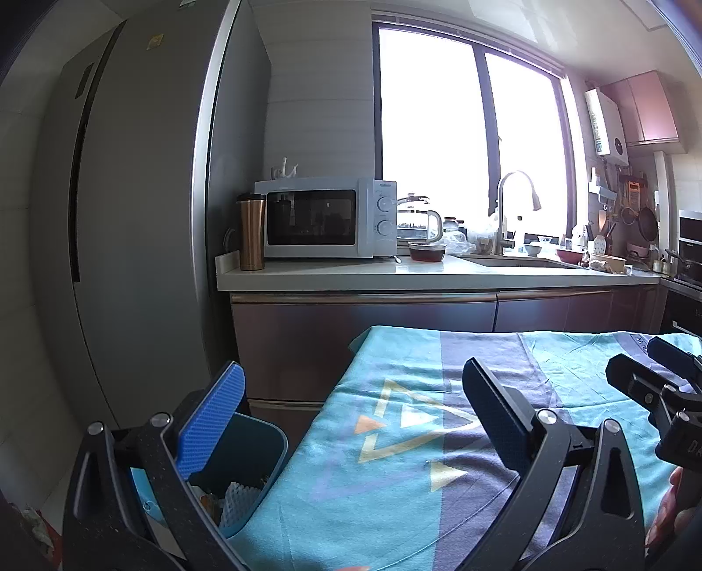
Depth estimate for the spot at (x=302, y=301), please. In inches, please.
24.9 inches
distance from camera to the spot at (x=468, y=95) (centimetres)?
116.4 centimetres
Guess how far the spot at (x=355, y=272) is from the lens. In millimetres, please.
649 millimetres
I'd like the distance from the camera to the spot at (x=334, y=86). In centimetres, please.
100.5 centimetres
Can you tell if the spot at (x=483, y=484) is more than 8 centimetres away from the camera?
yes
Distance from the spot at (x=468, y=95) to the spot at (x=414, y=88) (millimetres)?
328 millimetres
